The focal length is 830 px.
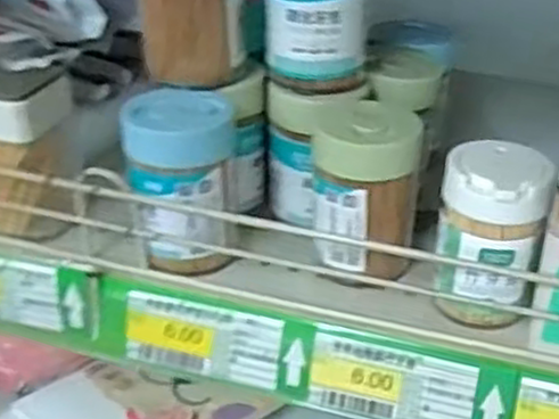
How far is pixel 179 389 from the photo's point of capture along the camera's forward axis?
64.5cm

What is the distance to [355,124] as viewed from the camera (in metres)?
0.380

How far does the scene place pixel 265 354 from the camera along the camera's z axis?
387 millimetres

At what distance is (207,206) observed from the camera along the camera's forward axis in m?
0.395

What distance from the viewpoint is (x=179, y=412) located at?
24.28 inches

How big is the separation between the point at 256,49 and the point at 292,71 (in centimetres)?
2.9

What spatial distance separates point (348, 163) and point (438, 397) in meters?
0.113

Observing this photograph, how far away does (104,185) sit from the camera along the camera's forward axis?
0.397 metres

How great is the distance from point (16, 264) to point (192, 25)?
0.474 feet

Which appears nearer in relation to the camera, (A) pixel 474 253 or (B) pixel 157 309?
(A) pixel 474 253

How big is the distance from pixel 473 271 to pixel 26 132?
0.218 metres

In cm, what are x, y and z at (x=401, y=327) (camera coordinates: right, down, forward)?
(5.8, 5.6, 38.2)

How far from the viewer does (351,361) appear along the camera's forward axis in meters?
0.372

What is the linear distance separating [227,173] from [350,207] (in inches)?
2.53

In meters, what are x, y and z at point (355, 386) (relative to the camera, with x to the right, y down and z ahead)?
(0.036, 0.082, 0.374)

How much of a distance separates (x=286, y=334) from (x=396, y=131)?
10.7 cm

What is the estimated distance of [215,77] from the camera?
1.366ft

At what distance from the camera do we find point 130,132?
1.287ft

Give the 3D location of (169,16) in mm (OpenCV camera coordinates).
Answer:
(-49, -89, 403)
